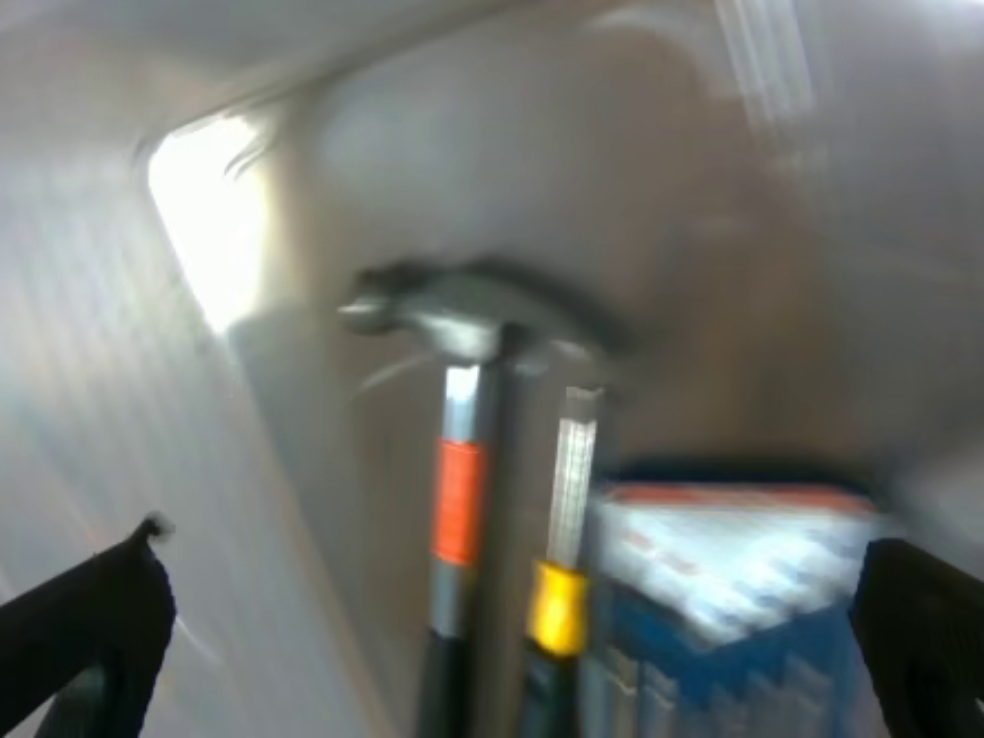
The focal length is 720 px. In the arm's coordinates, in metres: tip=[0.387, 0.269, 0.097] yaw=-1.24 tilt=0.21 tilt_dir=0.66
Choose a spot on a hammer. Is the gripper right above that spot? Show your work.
Hammer: pixel (492, 312)
Where the gripper would land: (535, 374)
Offset right in the picture ≈ -0.012 m
Offset up in the picture ≈ 0.017 m
Picture right, in the arm's axes = (cos(yaw), sin(yaw)) = (cos(-1.24), sin(-1.24)) = (0.325, -0.946)
Picture up, in the arm's axes = (-sin(yaw), cos(yaw)) = (0.946, 0.325)
Move = offset right * picture right + offset up * picture up = -0.012 * (0.325, -0.946) + 0.017 * (0.946, 0.325) = (0.012, 0.017) m
Target = tip + move = (0.387, 0.269) + (0.012, 0.017) = (0.399, 0.286) m
Length of the move = sqrt(0.012^2 + 0.017^2) = 0.021 m
Lined up (within 0.02 m)? 0.021 >= 0.02, so no
